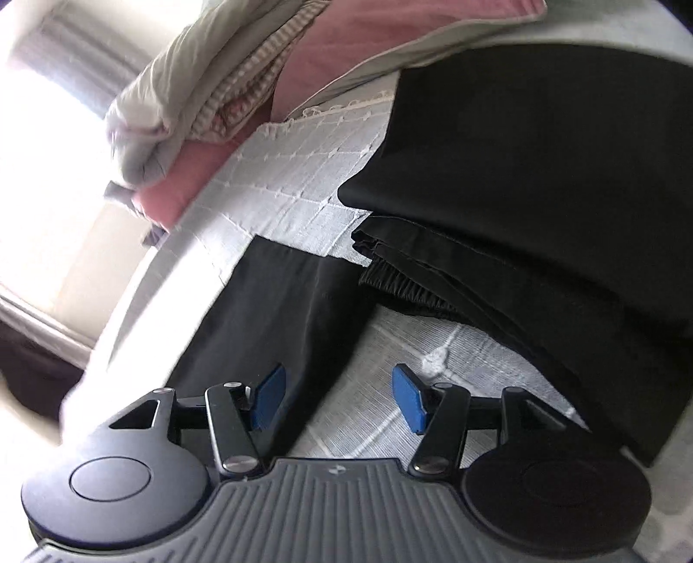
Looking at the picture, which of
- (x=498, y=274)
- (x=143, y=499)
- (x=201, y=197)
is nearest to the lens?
(x=143, y=499)

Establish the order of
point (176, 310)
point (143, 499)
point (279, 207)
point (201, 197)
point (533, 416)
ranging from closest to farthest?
point (143, 499), point (533, 416), point (279, 207), point (176, 310), point (201, 197)

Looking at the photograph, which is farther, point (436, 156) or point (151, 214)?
point (151, 214)

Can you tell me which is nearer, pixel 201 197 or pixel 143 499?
pixel 143 499

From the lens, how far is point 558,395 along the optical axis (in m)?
0.098

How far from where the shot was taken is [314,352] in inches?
7.20

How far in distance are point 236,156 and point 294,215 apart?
1.456ft

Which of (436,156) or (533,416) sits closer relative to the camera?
(533,416)

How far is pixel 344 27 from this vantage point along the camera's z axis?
0.399m

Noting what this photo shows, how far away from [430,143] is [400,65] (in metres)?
0.300

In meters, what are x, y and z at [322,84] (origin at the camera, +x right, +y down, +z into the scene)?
(-0.021, -0.382, 0.496)

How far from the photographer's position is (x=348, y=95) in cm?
45.5

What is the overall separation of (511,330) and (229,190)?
0.663m

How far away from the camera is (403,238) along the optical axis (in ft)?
0.500

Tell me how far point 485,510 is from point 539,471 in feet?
0.055

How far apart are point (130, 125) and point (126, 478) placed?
74.9 centimetres

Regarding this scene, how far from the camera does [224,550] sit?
35mm

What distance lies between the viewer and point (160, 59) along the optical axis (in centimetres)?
47.8

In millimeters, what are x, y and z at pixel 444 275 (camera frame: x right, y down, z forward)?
(43, -8, 122)

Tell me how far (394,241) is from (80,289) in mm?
2631

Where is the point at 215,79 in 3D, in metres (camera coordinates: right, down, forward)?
(-0.262, -0.474, 0.560)

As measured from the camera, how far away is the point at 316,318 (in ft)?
0.618

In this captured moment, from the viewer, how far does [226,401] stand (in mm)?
83
